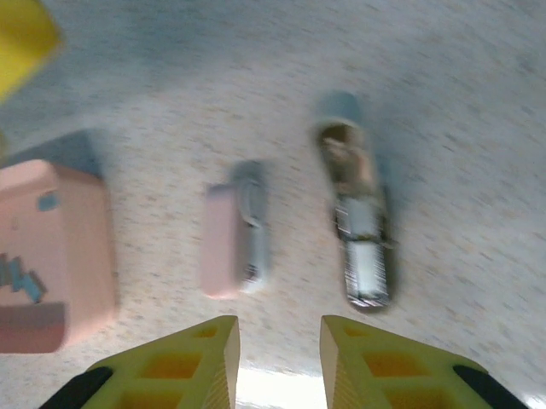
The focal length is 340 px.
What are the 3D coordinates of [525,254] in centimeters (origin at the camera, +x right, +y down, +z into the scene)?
(11.5, 2.1, 15.2)

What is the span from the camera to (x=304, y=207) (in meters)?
0.195

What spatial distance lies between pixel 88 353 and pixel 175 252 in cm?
12.0

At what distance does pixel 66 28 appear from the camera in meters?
0.281

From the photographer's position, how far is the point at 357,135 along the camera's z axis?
12.0 centimetres

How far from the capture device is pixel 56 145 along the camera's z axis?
0.283 metres

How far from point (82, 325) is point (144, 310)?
40 millimetres

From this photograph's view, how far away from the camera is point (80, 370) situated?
0.266 meters

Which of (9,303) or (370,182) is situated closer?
(370,182)

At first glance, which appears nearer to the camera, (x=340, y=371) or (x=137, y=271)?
(x=340, y=371)

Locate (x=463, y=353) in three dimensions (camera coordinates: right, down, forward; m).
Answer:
(0.092, 0.071, 0.161)

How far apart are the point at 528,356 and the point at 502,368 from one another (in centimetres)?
1.2

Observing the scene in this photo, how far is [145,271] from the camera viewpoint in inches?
9.49

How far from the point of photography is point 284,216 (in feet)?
0.654

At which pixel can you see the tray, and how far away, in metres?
(80, 247), 0.223 metres

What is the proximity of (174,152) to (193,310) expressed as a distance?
0.109 metres

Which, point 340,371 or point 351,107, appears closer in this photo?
point 340,371

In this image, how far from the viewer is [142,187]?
0.244 m
